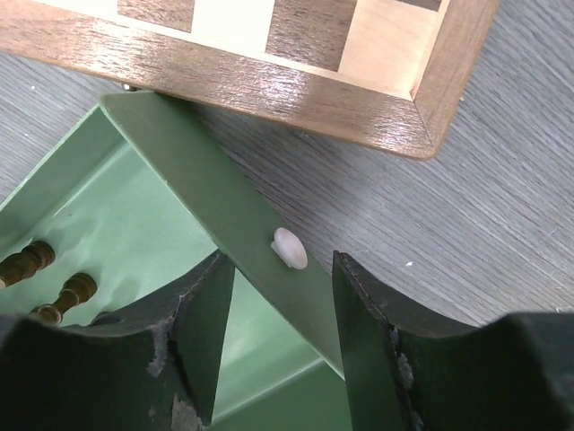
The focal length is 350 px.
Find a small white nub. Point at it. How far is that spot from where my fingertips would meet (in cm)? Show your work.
Where the fingertips would meet: pixel (281, 257), depth ≈ 14.9 cm
Small white nub: pixel (289, 249), depth ≈ 15.8 cm
Forward = object depth - fingertip depth = 15.8 - 14.9 = 0.9 cm
Right of the fingertips ≈ 0.3 cm
Down from the fingertips ≈ -0.3 cm
Straight-line distance = √(forward² + right² + down²) = √(0.9² + 0.3² + (-0.3)²) = 1.0 cm
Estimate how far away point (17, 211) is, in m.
0.16
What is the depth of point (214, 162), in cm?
16.4
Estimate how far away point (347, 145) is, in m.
0.18
